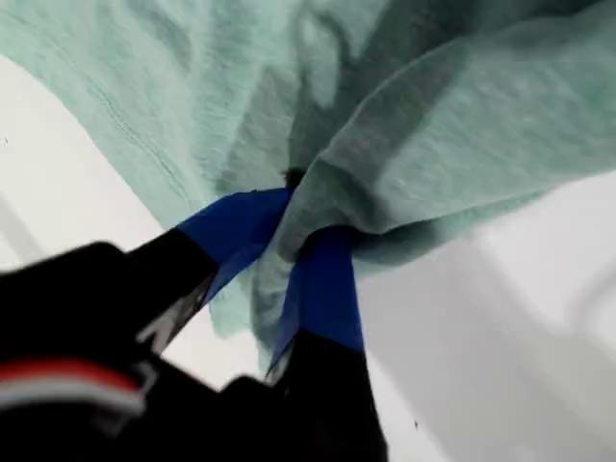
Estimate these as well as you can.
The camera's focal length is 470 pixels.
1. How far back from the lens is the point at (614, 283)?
The depth is 98 millimeters.
